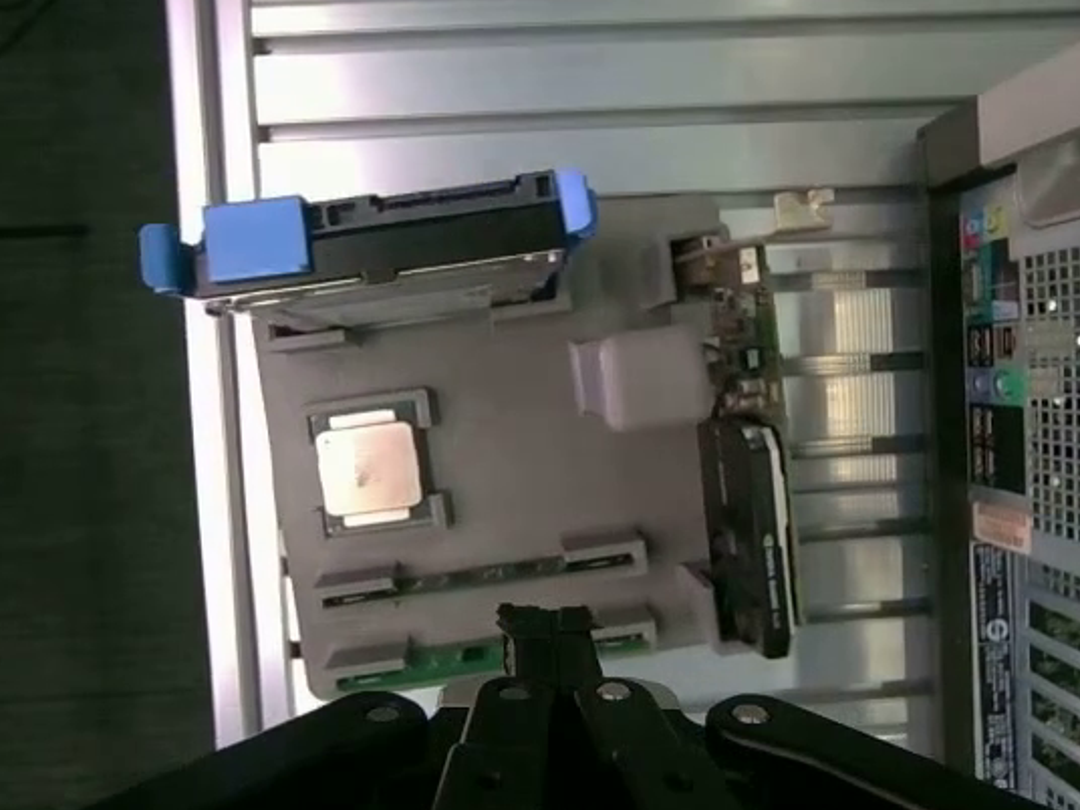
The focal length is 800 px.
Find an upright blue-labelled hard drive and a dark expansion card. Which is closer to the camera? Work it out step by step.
Upright blue-labelled hard drive: pixel (395, 254), depth ≈ 21.1 cm
Dark expansion card: pixel (752, 506), depth ≈ 29.3 cm
Depths: 21.1 < 29.3
Closer: upright blue-labelled hard drive
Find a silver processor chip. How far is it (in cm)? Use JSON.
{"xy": [371, 464], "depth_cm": 34.6}
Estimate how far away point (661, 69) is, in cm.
37.1
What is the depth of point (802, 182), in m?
0.37
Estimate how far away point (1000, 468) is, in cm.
33.9
